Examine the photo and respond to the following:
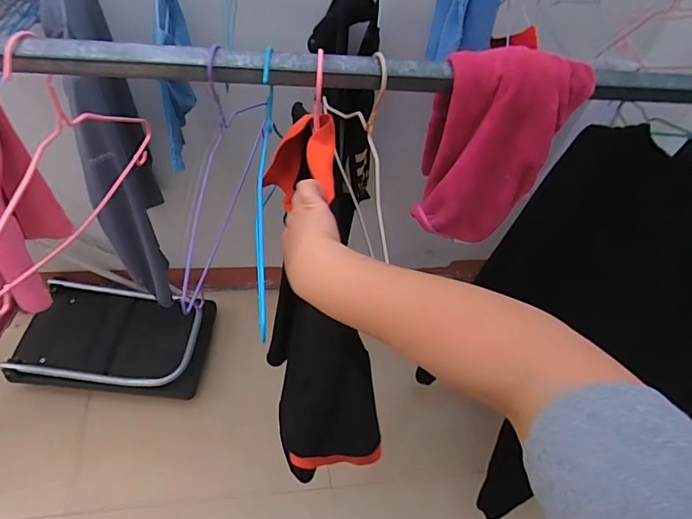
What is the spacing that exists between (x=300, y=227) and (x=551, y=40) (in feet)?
3.378

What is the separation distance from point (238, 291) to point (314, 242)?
48.86 inches

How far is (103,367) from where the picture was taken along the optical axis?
1519mm

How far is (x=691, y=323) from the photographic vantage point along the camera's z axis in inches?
35.37

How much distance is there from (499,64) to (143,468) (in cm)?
155.9

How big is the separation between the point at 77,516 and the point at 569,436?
1561 mm

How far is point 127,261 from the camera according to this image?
1.096m

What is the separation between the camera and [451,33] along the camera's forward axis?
94.6cm

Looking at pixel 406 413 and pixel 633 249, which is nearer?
pixel 633 249

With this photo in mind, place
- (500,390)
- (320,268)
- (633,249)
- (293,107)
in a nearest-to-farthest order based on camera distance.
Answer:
1. (500,390)
2. (320,268)
3. (293,107)
4. (633,249)

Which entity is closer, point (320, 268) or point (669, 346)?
point (320, 268)

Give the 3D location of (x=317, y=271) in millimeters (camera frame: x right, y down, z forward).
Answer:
(-27, 11, 416)

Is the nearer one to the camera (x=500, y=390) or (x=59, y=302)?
(x=500, y=390)

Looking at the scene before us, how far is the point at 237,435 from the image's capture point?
61.54 inches

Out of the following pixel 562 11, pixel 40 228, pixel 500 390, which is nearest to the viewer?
pixel 500 390

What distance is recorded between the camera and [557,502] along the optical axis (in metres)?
0.258

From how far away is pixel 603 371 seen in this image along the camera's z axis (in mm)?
287

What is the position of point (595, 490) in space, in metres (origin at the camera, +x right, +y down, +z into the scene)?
(0.128, 0.119, 0.241)

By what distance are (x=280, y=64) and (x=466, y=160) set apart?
247 millimetres

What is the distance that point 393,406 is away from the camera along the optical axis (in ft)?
4.746

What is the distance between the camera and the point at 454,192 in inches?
22.70

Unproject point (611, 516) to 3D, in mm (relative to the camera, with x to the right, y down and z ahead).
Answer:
(130, 127, 230)

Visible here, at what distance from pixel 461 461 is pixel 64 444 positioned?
1341mm
